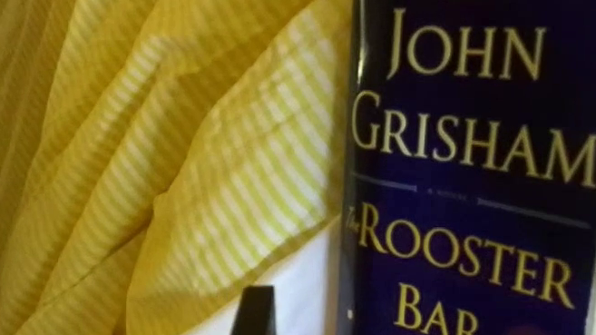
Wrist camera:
Order pixel (9,217) and pixel (570,97) by distance to the camera: which is closest?
a. pixel (9,217) b. pixel (570,97)
-> b
What depth would a depth sensor at the camera report for pixel (317,192)?
a. 10.8 inches b. 23.5 inches
-> a
Depth estimate for pixel (448,163), please.
a. 44.9 inches b. 14.5 inches c. 8.2 inches d. 25.5 inches
-> c
